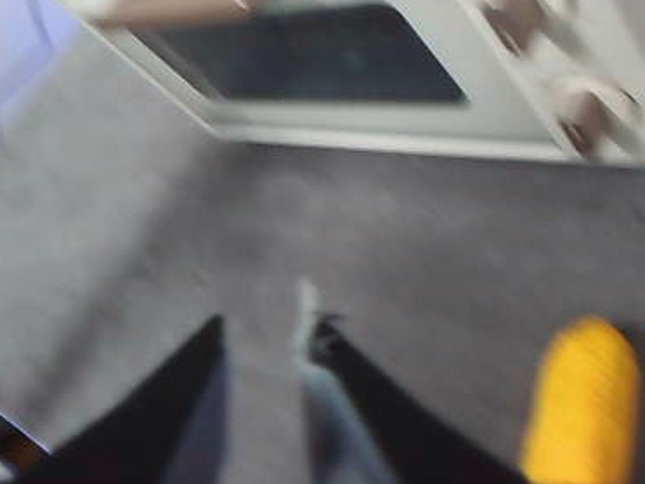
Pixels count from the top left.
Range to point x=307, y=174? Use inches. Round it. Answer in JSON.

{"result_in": 22}

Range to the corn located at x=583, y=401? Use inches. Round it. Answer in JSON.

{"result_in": 13}

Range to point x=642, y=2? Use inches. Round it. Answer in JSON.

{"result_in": 12}

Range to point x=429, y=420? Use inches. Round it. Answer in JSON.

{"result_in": 4}

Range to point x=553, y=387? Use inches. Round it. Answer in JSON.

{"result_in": 14}

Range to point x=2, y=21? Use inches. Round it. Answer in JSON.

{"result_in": 46}

